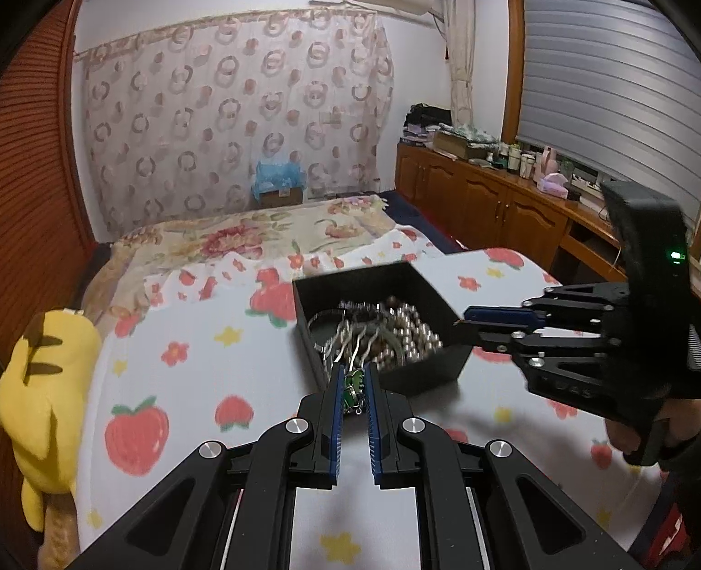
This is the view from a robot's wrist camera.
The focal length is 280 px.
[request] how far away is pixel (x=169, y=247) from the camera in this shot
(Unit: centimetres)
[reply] I'd estimate 101 cm.
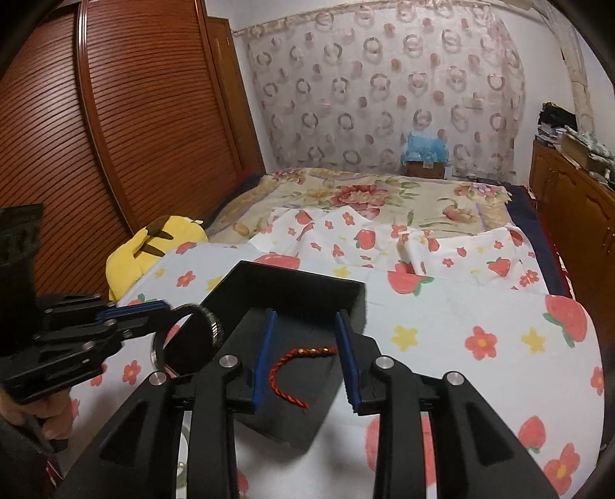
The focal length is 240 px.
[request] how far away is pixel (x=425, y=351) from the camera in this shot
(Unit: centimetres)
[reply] I'd estimate 17 cm.
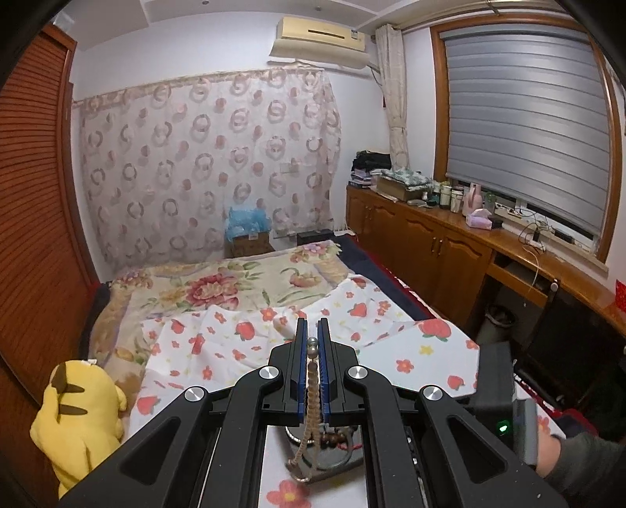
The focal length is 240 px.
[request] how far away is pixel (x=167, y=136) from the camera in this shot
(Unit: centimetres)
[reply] I'd estimate 144 cm.
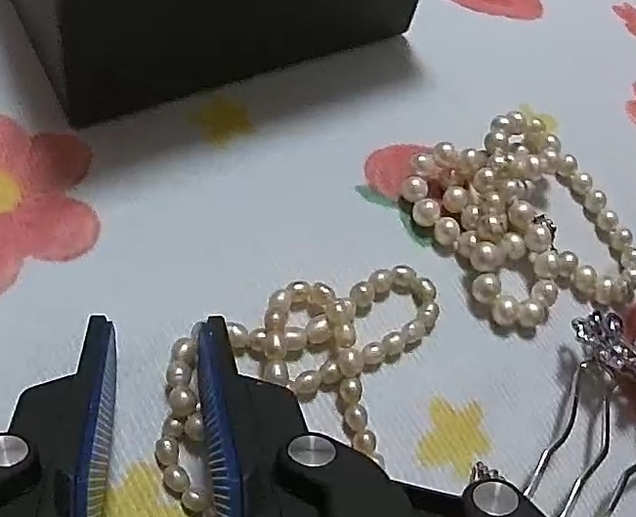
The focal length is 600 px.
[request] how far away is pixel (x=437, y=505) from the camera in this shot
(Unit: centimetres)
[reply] I'd estimate 8 cm.
